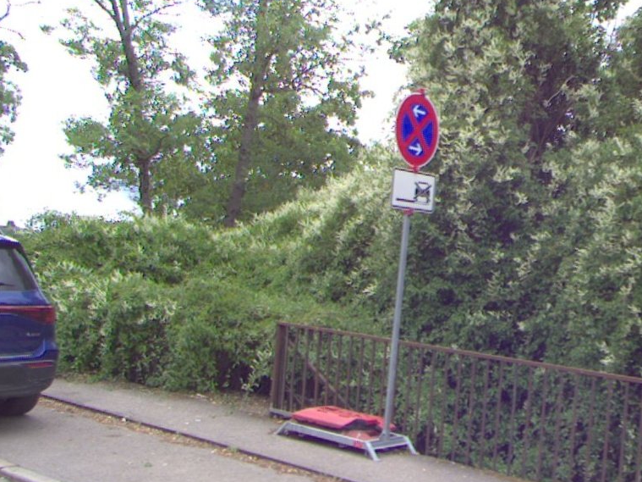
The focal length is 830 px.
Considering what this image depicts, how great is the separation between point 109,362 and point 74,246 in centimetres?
244

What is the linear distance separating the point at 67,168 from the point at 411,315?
30.6 ft

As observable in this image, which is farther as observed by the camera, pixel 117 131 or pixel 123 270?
pixel 117 131

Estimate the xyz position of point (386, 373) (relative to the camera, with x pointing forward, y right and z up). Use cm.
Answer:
(757, 59, -116)

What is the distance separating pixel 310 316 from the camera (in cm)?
995

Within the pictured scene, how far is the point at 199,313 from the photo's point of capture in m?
9.92

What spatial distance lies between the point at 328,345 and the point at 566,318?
2.67 metres

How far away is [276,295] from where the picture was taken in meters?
11.6

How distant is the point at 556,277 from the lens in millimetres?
9044

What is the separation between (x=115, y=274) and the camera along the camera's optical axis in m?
11.6

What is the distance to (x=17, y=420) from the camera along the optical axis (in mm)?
8041

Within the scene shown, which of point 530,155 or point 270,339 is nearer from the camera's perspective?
point 270,339

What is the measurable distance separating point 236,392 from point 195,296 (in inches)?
51.3

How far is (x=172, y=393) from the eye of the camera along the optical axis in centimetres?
969

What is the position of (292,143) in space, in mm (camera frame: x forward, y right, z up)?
(19433, -558, 2073)

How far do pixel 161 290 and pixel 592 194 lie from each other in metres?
5.08

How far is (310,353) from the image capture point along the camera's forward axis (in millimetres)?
8329

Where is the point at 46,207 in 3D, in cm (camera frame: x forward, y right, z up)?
(1198, -351, 38)

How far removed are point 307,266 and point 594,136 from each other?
4.34 metres

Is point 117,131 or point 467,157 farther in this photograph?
point 117,131

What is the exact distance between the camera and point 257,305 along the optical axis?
10.3 meters

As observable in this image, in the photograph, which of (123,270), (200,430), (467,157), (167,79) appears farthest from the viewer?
(167,79)

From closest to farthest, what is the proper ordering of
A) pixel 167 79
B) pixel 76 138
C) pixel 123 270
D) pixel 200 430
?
pixel 200 430 → pixel 123 270 → pixel 76 138 → pixel 167 79
